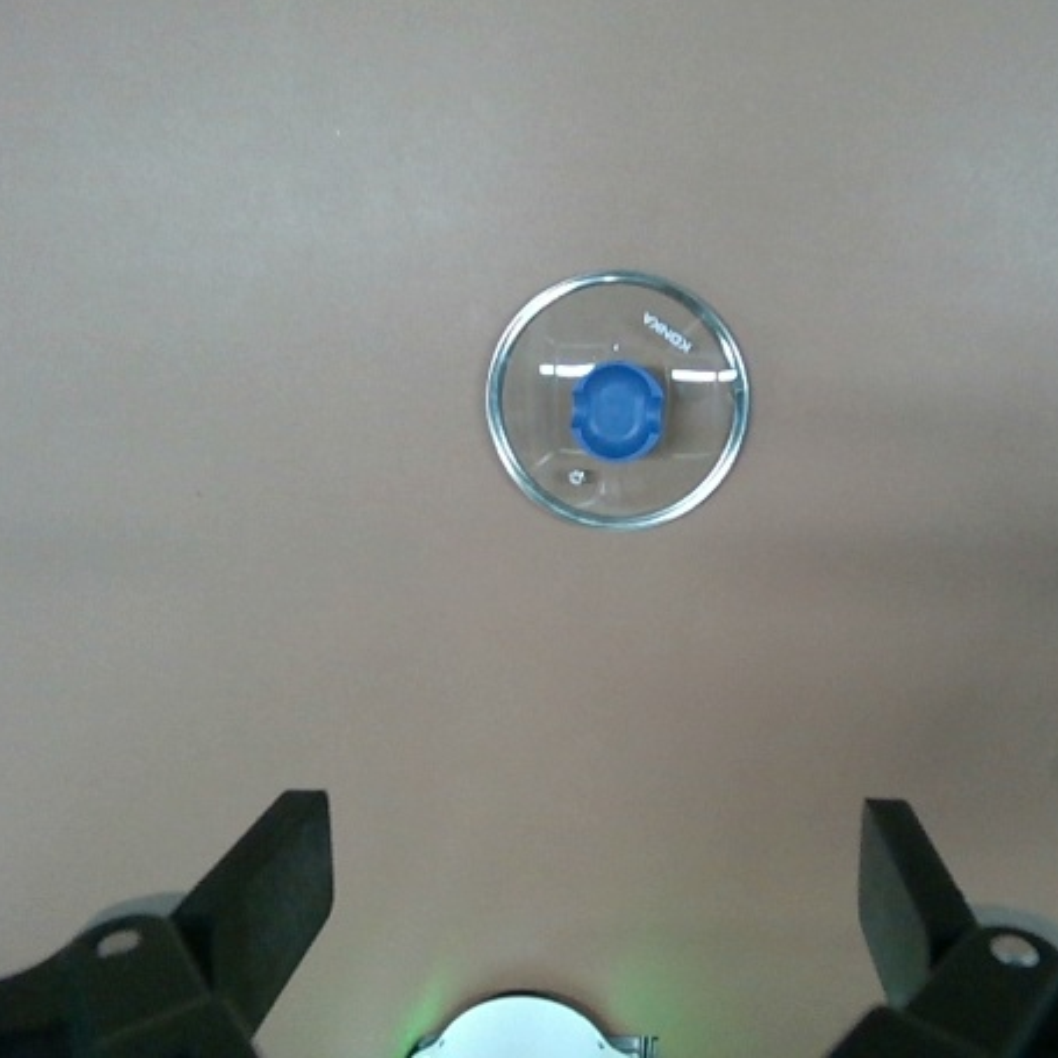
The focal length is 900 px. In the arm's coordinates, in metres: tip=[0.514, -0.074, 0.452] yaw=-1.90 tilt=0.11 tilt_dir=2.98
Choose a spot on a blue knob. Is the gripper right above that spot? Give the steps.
Blue knob: at (617, 401)
Spot straight below the gripper: (625, 469)
Error right in the image ≈ -0.003 m
Error up in the image ≈ 0.051 m
Image right, in the arm's axes = (cos(yaw), sin(yaw)) = (cos(-1.90), sin(-1.90)) = (-0.323, -0.946)
Image up, in the arm's axes = (-sin(yaw), cos(yaw)) = (0.946, -0.323)
Move = error right × image right + error up × image up = -0.003 × (-0.323, -0.946) + 0.051 × (0.946, -0.323) = (0.049, -0.014) m
Target = tip + move = (0.514, -0.074) + (0.049, -0.014) = (0.563, -0.088) m
Distance to move = √(0.049² + (-0.014)²) = 0.051 m
Lined up (within 0.02 m)? 0.051 ≥ 0.02, so no
